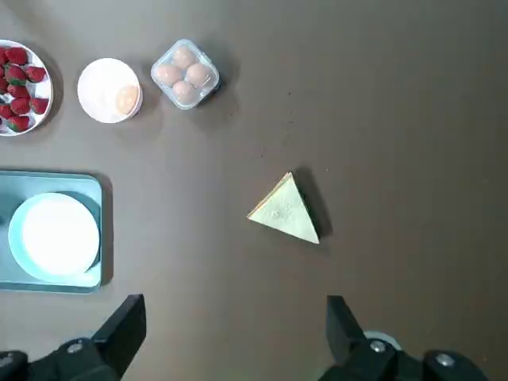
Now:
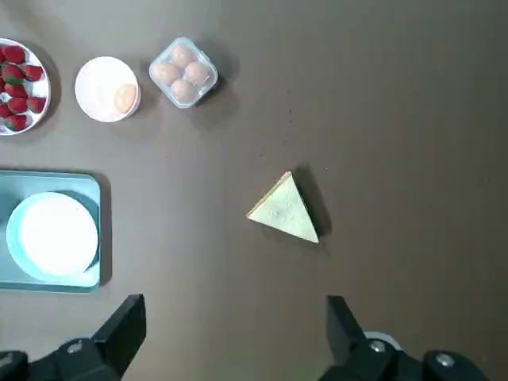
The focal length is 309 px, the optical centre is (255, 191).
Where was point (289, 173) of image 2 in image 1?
[290, 174]
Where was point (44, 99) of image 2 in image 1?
[46, 100]
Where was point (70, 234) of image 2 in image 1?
[71, 234]
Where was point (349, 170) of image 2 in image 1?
[350, 171]
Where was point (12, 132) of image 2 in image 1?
[14, 133]
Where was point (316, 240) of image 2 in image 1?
[316, 241]
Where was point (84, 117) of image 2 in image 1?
[86, 118]
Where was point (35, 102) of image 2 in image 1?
[37, 103]
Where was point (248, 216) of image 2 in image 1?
[249, 217]
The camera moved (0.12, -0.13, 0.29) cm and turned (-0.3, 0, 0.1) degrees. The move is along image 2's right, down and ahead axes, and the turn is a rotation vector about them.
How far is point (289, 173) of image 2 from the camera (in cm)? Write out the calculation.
In image 1: (290, 174)
Lens distortion: small
Without the rotation = (290, 174) rotated by (0.3, 0, -0.1) degrees = (290, 172)
Parallax in x = 290 - 289 = 1 px, too small to triangulate
Depth ≈ 58.1 cm
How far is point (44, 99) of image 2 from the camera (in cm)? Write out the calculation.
In image 1: (46, 100)
Lens distortion: small
Without the rotation = (46, 100) rotated by (0.3, 0, -0.1) degrees = (46, 99)
Parallax in x = 46 - 44 = 2 px, too small to triangulate
Depth ≈ 59.9 cm
